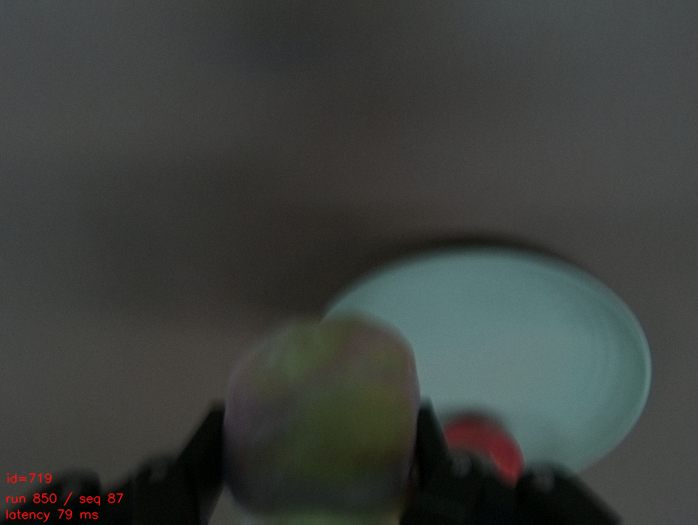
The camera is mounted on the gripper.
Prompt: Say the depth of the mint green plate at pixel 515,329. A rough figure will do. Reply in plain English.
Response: The mint green plate at pixel 515,329 sits about 0.27 m away.

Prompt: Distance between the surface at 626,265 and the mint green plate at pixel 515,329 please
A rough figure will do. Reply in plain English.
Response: Somewhere around 0.07 m.

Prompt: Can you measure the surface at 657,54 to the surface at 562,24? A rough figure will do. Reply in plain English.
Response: Close to 0.04 m.

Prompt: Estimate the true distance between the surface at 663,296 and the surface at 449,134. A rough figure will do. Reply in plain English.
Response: Looks like 0.16 m.

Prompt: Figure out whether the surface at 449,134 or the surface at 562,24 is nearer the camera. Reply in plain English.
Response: Closer: the surface at 562,24

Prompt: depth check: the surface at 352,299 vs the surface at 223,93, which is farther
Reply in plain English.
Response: The surface at 352,299 is deeper.

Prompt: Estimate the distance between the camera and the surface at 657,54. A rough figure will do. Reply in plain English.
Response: That's 0.19 m.

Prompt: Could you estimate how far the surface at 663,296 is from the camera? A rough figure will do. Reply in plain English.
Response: The camera is 0.25 m from the surface at 663,296.

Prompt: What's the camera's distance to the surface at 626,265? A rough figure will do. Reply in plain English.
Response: 0.24 m, roughly.

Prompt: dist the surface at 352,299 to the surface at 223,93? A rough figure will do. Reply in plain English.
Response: Close to 0.14 m.

